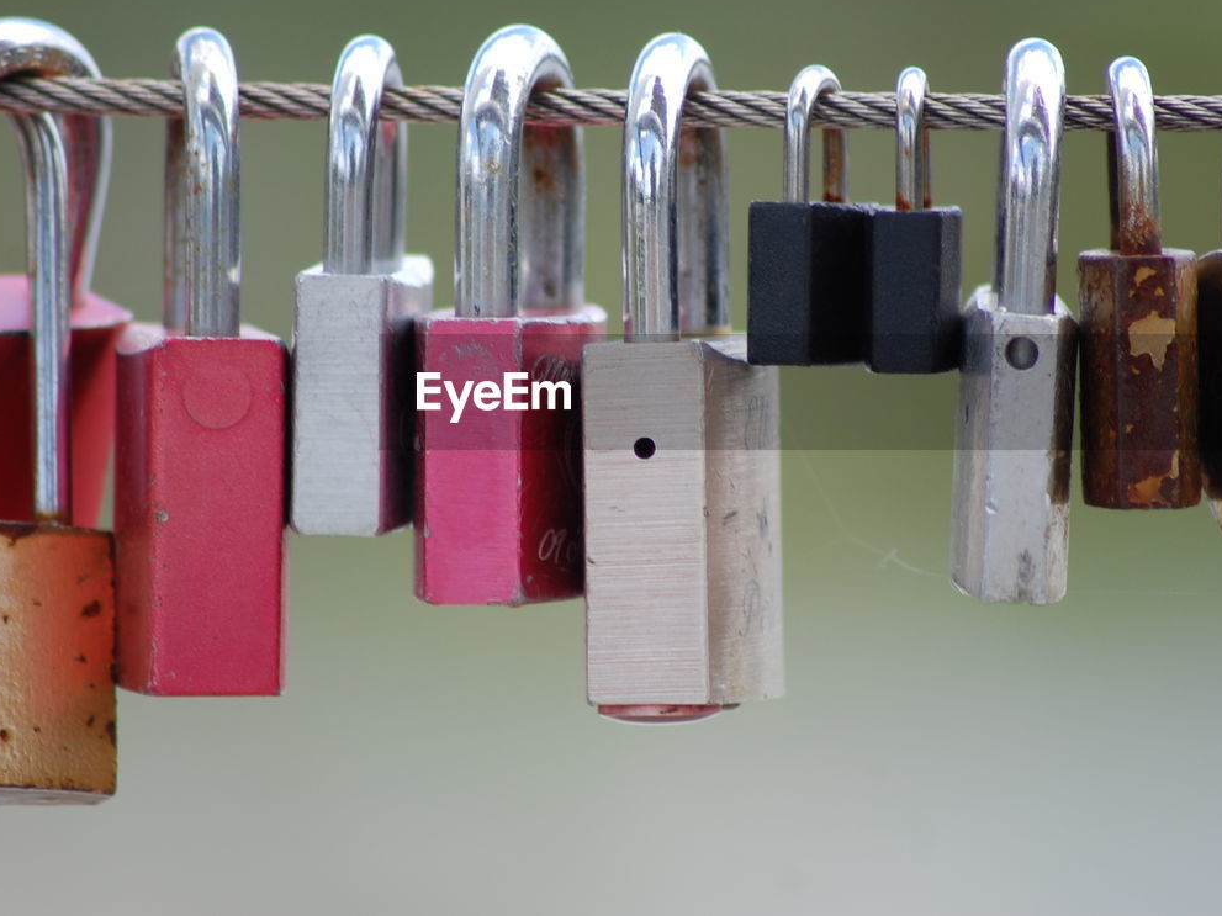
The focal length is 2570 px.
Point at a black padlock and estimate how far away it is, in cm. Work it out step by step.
Location: (913, 257)
Opposite edges: (913, 68), (915, 370)
Size in pixels = sqrt((915 - 913)^2 + (370 - 68)^2) = 302 px
Physical size ≈ 3.2 cm
Distance from the camera = focal length * physical size / size in pixels = 2570 * 3.2 / 302 = 27.2 cm
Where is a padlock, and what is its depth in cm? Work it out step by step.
Location: (677, 437)
Opposite edges: (667, 35), (687, 716)
Size in pixels = sqrt((687 - 667)^2 + (716 - 35)^2) = 681 px
Physical size ≈ 7.3 cm
Distance from the camera = focal length * physical size / size in pixels = 2570 * 7.3 / 681 = 27.5 cm
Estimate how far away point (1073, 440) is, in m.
0.269
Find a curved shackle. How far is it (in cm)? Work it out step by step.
Location: (202, 192)
Opposite edges: (202, 334), (205, 28)
Size in pixels = sqrt((205 - 202)^2 + (334 - 28)^2) = 306 px
Physical size ≈ 3.4 cm
Distance from the camera = focal length * physical size / size in pixels = 2570 * 3.4 / 306 = 28.6 cm
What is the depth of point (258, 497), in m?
0.280
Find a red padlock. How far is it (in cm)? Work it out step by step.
Location: (202, 430)
Opposite edges: (197, 691), (207, 28)
Size in pixels = sqrt((207 - 197)^2 + (691 - 28)^2) = 663 px
Physical size ≈ 7.3 cm
Distance from the camera = focal length * physical size / size in pixels = 2570 * 7.3 / 663 = 28.3 cm
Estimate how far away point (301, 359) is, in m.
0.276
